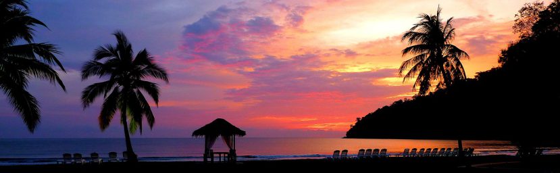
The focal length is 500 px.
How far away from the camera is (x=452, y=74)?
1148 inches

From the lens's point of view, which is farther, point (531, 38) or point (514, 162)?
point (531, 38)

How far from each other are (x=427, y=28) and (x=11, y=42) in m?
22.2

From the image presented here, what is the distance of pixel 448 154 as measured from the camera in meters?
37.5

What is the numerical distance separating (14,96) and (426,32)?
73.8 feet

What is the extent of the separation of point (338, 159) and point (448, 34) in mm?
10721

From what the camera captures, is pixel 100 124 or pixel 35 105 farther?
pixel 100 124

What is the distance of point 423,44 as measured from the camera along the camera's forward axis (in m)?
29.3

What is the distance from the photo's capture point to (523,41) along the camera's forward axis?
87.0 ft

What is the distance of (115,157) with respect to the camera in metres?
30.1

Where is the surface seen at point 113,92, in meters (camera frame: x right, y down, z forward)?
(-9.49, 0.37, 28.55)

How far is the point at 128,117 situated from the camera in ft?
95.3

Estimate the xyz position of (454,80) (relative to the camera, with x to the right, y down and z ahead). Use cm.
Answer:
(1024, -34, 2938)

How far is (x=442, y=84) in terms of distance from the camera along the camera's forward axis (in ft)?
96.7

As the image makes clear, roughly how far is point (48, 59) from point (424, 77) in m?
21.6

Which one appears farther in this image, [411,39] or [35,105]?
[411,39]

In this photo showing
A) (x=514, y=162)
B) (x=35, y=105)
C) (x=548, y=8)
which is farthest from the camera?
(x=548, y=8)

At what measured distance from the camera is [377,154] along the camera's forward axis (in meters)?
34.8

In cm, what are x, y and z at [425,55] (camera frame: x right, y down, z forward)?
(863, -187, 2970)

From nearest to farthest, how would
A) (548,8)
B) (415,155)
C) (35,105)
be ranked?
(35,105) → (548,8) → (415,155)

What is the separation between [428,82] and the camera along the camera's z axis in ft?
97.0

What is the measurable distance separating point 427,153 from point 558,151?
31091 millimetres

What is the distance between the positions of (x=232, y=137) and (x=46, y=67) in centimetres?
1536
